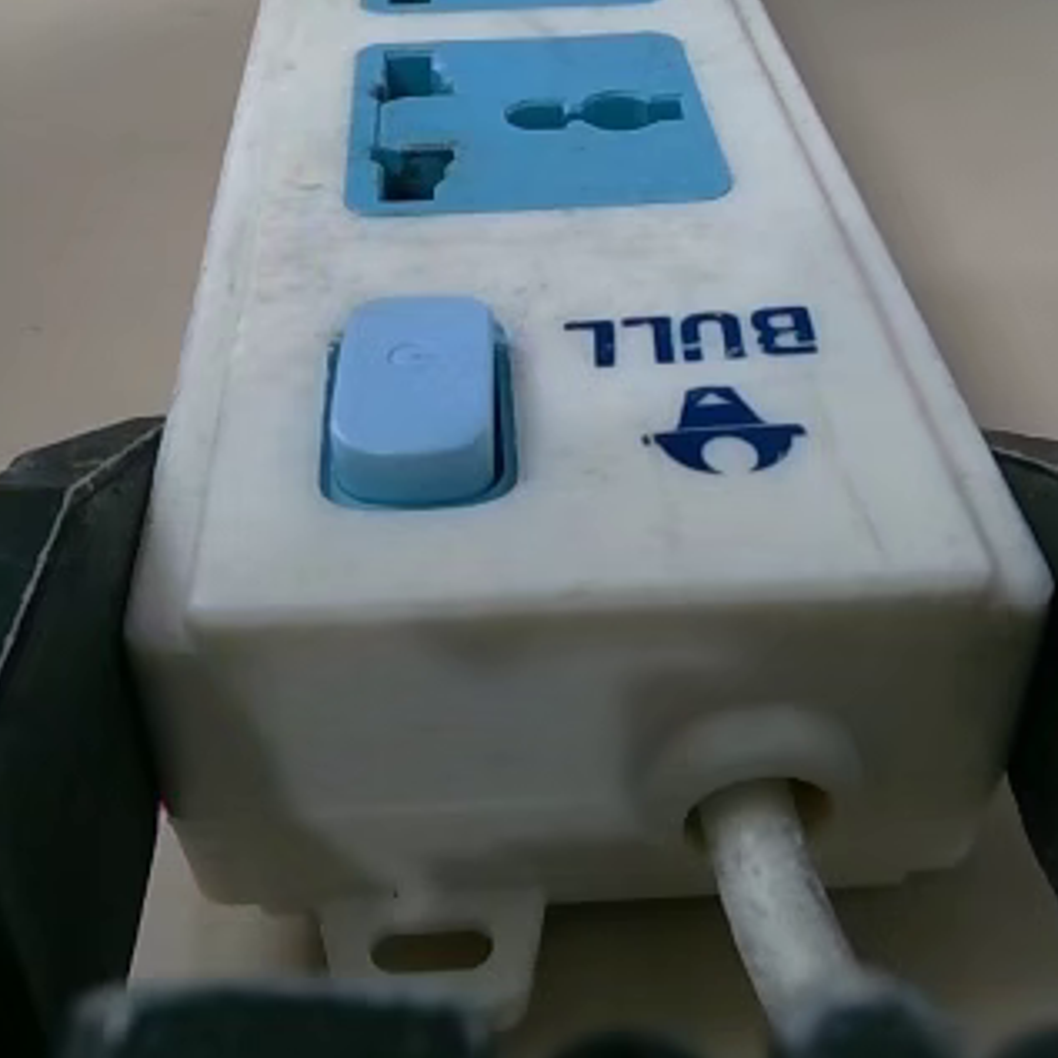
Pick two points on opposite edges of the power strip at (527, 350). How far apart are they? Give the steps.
Physical size: about 5.1 cm
Edge pixels: (174, 403), (907, 294)
Size in pixels = sqrt((907 - 174)^2 + (403 - 294)^2) = 741 px
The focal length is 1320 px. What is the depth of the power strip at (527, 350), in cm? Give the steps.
Distance = focal length * physical size / size in pixels = 1320 * 5.1 / 741 = 9.1 cm
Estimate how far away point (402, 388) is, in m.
0.08
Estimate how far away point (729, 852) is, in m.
0.07
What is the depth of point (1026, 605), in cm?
7.4
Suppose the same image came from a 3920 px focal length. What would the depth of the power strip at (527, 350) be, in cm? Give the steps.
Distance = focal length * physical size / size in pixels = 3920 * 5.1 / 741 = 27.0 cm
